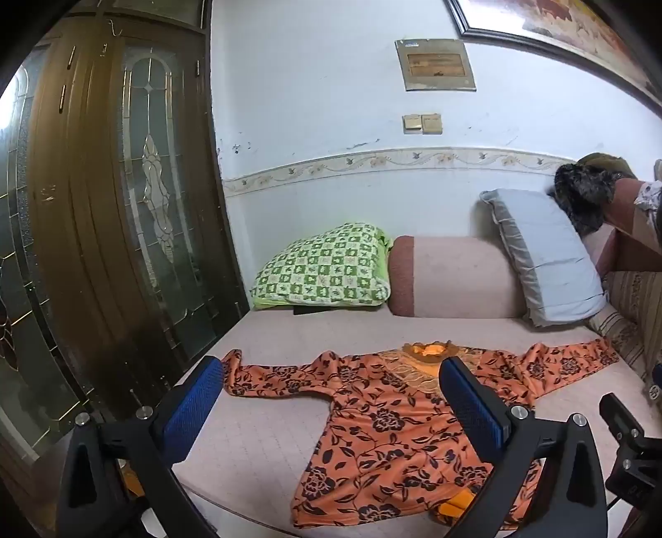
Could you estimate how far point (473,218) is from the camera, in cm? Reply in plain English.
Measured from the camera, point (473,218) is 101.1 centimetres away.

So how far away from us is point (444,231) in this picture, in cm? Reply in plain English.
The z-distance from the camera to point (444,231) is 107.8 centimetres.

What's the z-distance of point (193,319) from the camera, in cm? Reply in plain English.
Measured from the camera, point (193,319) is 112.4 centimetres away.

